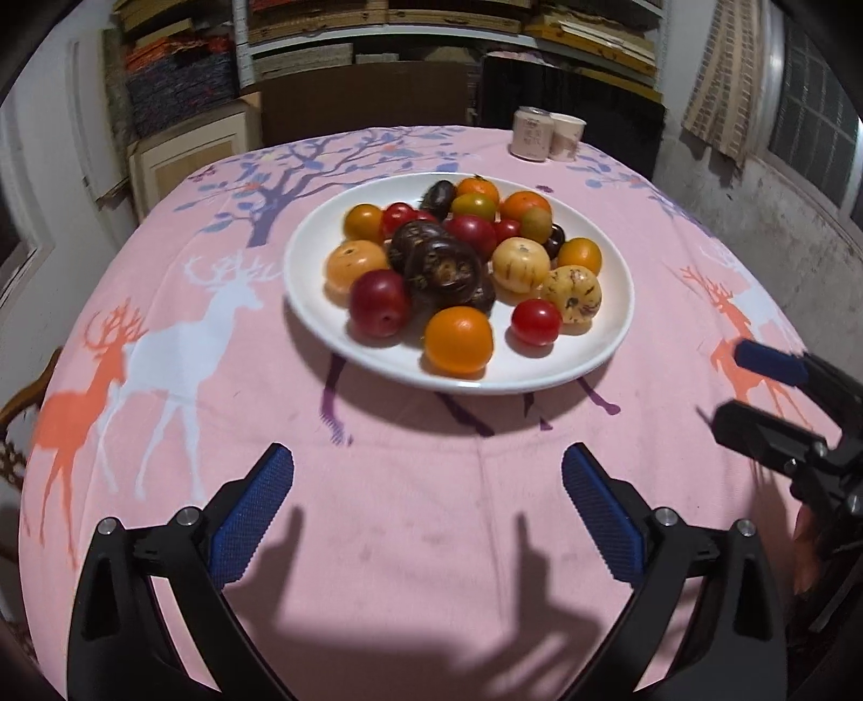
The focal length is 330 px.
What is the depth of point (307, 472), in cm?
15.4
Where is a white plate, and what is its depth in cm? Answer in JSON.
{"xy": [303, 281], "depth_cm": 20.9}
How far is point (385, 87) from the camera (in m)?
0.970
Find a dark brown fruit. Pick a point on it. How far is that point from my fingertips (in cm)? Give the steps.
Where the fingertips would meet: pixel (426, 442), depth ~ 13.1 cm
Dark brown fruit: pixel (442, 271), depth ~ 16.9 cm
Forward = object depth - fingertip depth = 16.9 - 13.1 = 3.8 cm
Right of the fingertips ~ 0.8 cm
Down from the fingertips ~ -7.9 cm
Total distance = sqrt(forward**2 + right**2 + down**2) = sqrt(3.8**2 + 0.8**2 + (-7.9)**2) = 8.8 cm
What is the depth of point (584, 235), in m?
0.259
